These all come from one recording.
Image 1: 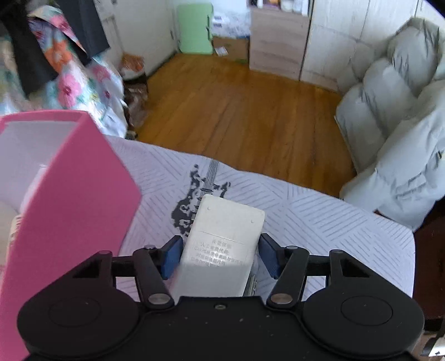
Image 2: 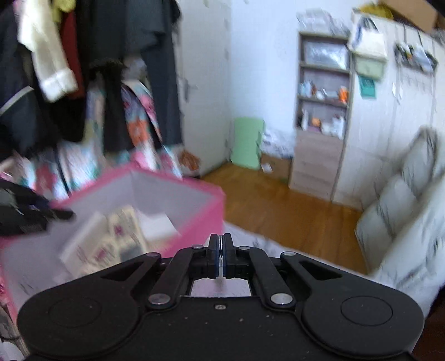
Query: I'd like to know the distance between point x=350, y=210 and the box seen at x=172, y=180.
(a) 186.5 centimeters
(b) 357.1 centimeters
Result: (a)
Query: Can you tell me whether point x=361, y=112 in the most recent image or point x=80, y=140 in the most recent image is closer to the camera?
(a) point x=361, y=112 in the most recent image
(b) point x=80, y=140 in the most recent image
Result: (b)
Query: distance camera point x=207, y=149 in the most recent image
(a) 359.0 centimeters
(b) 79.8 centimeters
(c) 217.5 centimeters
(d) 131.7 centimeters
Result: (c)
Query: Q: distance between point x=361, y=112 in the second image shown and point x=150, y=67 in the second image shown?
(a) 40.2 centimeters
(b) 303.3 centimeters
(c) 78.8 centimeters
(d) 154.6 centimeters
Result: (d)
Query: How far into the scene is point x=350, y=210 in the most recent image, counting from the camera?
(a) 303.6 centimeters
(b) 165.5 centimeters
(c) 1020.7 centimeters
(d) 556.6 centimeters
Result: (b)
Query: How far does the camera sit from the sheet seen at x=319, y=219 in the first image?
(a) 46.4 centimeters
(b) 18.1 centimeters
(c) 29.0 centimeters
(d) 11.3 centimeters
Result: (b)
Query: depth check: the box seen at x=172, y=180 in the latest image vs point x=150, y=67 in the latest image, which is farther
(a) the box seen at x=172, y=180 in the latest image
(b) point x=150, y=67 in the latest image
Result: (b)
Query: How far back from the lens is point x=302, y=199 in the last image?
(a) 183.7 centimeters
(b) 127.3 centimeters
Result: (a)
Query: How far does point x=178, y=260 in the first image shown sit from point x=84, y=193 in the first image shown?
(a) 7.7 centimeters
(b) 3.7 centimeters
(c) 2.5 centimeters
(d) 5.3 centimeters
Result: (a)
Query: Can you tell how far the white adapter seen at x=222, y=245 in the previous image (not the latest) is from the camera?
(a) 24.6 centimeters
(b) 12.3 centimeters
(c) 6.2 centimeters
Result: (b)
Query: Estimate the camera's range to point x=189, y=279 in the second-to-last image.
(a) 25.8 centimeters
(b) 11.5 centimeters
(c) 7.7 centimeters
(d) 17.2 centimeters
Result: (b)
